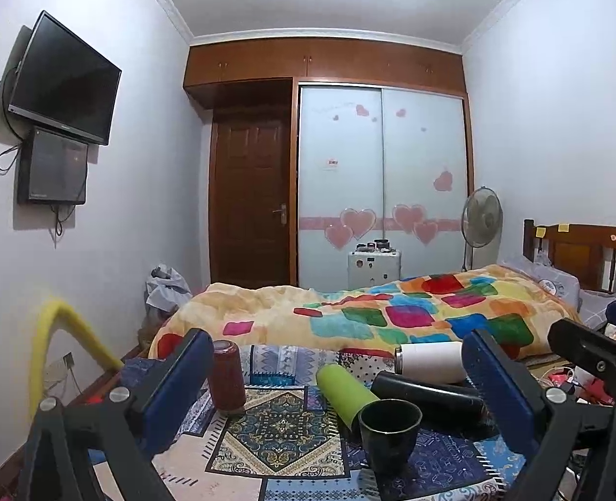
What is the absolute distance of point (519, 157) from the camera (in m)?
1.61

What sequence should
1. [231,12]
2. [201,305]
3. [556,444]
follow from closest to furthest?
[556,444] → [201,305] → [231,12]

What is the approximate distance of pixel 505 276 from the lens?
1230 millimetres

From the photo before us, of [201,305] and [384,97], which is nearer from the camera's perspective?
[201,305]

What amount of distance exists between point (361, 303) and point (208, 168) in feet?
8.15

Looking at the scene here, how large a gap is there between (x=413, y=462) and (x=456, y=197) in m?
2.43

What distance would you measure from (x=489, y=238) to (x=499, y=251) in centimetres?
20.6

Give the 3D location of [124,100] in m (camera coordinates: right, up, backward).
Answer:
(-1.166, 0.906, -1.441)

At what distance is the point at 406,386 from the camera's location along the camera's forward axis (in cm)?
41.8

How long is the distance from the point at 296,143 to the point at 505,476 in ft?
7.87

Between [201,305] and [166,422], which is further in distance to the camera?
[201,305]

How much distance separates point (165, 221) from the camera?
7.229 feet

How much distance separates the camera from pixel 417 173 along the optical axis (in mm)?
2324

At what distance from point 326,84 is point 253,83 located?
0.64 meters

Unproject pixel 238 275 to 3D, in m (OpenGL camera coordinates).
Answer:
(-0.720, -0.259, -3.051)

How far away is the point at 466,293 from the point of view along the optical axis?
3.745ft

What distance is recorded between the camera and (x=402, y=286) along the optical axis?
1337 mm

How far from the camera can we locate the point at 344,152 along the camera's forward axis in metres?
2.34

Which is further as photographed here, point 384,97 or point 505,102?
point 384,97

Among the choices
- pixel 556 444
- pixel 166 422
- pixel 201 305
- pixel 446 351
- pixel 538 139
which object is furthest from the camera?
pixel 538 139

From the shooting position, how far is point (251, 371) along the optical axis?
27.93 inches

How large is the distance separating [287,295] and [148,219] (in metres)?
1.30

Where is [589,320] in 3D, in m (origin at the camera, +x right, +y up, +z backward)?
(1.123, -0.298, -0.786)
